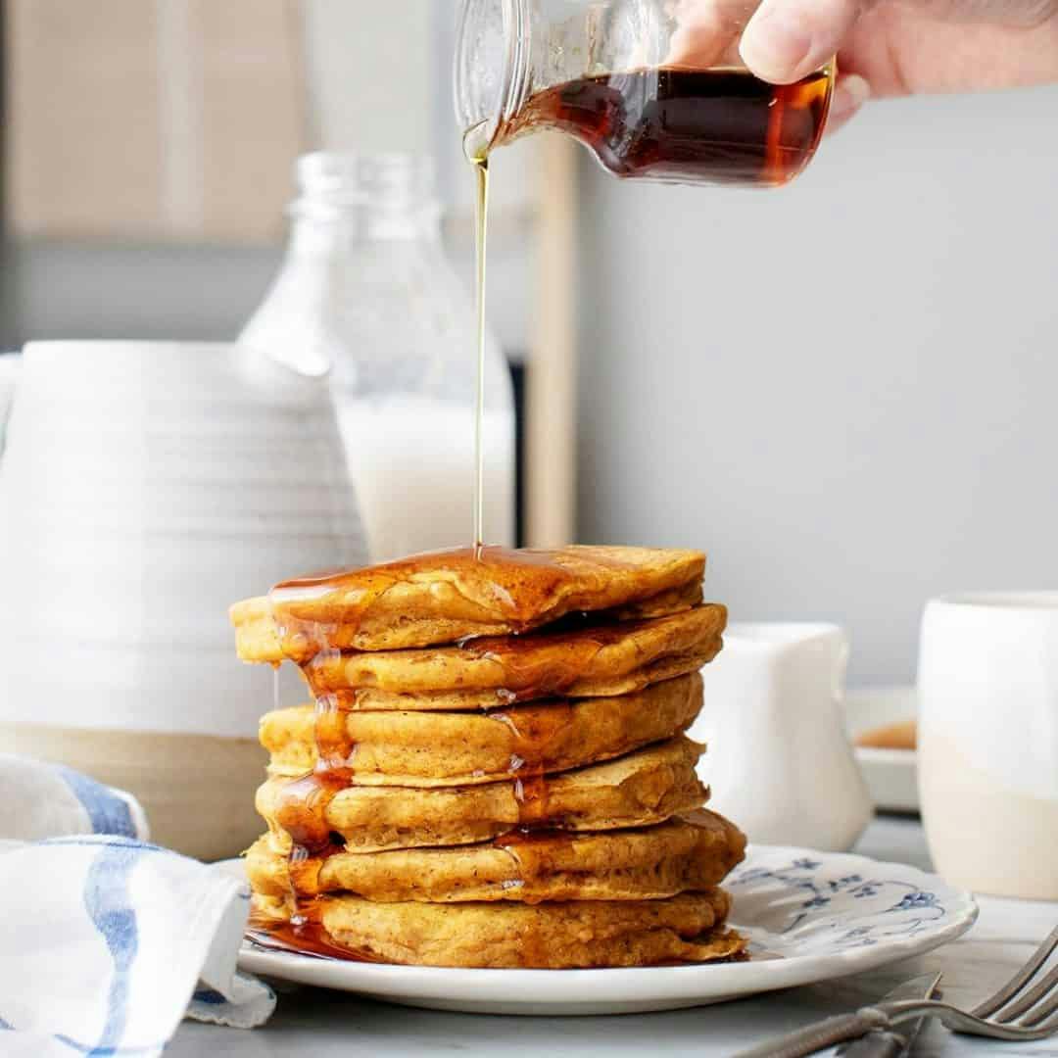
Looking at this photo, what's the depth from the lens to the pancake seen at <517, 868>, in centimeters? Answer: about 59.5 centimeters
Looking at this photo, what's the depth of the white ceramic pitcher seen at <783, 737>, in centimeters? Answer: about 77.8 centimeters
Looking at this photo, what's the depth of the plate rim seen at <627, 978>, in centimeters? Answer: about 56.0 centimeters
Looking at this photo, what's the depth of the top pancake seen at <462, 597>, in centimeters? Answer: about 60.3 centimeters
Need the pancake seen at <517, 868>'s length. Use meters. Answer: about 0.113 meters
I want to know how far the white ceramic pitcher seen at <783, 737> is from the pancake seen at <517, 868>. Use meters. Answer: about 0.200 meters
